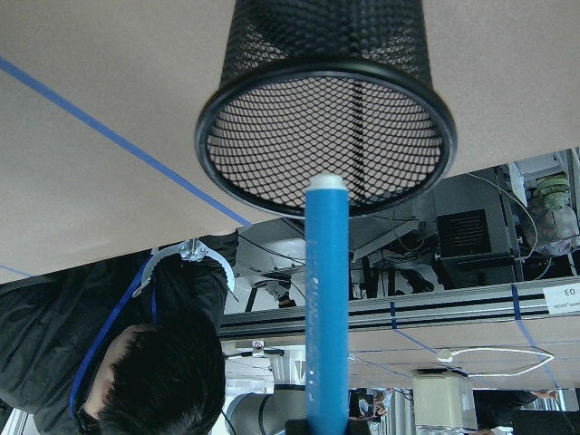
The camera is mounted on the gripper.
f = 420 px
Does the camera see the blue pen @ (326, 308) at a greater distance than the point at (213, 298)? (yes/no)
No.
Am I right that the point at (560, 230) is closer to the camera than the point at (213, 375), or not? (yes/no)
No.
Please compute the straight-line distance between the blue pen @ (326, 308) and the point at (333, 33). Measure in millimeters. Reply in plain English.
It's about 87mm.
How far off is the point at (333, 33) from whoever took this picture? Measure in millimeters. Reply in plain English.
Somewhere near 134mm.
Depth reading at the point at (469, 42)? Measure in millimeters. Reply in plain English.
Roughly 215mm.
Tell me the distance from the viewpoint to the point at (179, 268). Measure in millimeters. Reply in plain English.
The point at (179, 268) sits about 1034mm away.
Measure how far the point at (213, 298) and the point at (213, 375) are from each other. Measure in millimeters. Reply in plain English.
The distance is about 281mm.
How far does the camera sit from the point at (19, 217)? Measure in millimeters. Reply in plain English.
Its depth is about 442mm.
